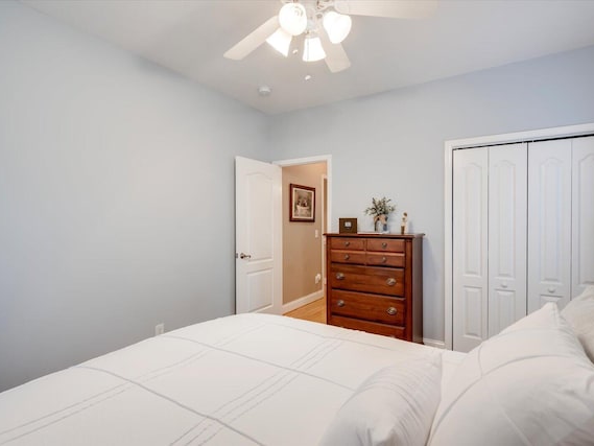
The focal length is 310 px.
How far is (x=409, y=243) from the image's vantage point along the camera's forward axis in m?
2.64

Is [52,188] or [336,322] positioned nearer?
[52,188]

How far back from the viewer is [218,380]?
44.9 inches

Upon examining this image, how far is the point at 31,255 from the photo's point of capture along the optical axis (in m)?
2.03

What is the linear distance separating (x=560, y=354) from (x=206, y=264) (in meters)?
2.93

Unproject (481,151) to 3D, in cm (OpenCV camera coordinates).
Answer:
(168, -65, 274)

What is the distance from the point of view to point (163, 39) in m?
2.36

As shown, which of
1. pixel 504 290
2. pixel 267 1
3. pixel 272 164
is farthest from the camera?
pixel 272 164

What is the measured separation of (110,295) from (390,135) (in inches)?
115

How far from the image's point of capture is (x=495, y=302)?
268 centimetres

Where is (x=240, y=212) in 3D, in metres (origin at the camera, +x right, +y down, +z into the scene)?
(-0.62, -0.12, 3.43)

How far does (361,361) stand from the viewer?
1.28 m

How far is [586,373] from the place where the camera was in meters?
0.54

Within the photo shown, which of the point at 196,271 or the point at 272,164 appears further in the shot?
the point at 272,164

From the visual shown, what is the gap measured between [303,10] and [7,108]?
188cm

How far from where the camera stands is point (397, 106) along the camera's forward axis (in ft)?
10.3

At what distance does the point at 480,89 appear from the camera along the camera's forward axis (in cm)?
273

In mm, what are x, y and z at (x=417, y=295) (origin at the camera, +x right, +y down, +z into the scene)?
(1112, 665, 2798)

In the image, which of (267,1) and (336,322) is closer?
(267,1)

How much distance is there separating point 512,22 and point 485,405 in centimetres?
252

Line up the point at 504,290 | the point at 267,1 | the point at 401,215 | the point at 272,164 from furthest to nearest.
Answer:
the point at 272,164, the point at 401,215, the point at 504,290, the point at 267,1

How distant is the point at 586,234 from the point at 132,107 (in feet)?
12.3

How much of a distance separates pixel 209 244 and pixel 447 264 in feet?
7.74
